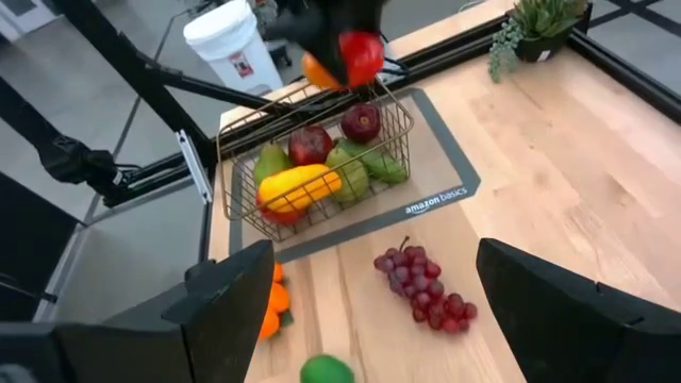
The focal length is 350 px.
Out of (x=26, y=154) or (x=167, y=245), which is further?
(x=26, y=154)

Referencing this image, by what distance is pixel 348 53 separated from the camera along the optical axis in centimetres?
38.1

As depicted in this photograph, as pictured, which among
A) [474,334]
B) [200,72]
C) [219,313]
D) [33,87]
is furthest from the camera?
[33,87]

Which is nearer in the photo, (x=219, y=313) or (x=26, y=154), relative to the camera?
(x=219, y=313)

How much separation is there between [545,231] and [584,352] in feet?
1.36

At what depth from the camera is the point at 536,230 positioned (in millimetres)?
430

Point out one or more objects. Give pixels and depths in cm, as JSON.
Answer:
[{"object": "mango", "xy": [345, 56], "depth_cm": 38.0}]

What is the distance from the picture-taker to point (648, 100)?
483 millimetres

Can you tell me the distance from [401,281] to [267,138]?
0.45 metres

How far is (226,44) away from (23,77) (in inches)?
179.23

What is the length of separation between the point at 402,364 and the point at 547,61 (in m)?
0.56

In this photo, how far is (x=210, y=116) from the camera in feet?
8.40

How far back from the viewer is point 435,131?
592 millimetres

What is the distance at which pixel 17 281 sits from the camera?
1.78 metres

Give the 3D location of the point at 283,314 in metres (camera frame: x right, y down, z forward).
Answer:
(-0.081, 0.169, 0.478)

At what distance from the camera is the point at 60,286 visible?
6.419ft

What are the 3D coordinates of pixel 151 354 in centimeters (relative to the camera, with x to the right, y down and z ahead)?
(-2.8, 2.3, 4.9)

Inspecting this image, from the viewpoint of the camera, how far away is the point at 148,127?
8.911ft
